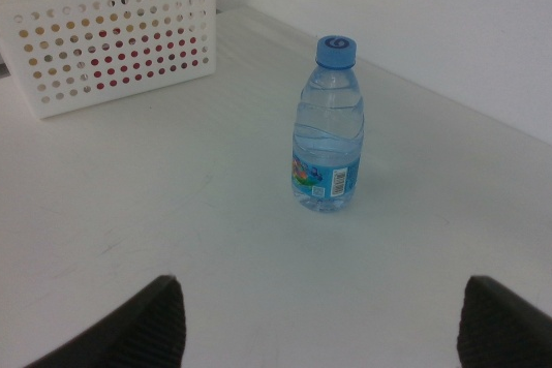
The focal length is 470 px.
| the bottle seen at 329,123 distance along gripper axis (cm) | 28 |
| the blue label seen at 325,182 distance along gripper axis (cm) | 29 |
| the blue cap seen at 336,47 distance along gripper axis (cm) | 27 |
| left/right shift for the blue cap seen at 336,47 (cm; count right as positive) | 2 |
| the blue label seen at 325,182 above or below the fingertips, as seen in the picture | above |
